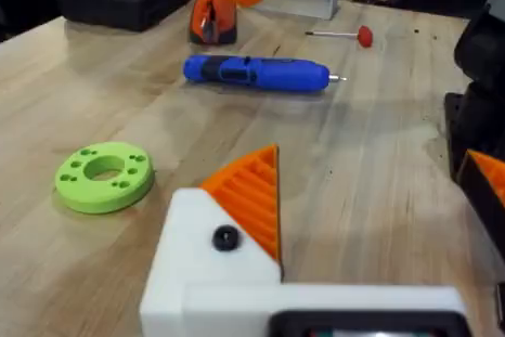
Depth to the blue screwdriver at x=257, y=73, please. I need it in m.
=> I'd estimate 0.540 m.
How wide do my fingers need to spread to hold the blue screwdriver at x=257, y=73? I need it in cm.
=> It's about 4.2 cm across.
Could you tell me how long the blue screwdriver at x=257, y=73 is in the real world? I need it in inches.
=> 7.9 in, roughly.
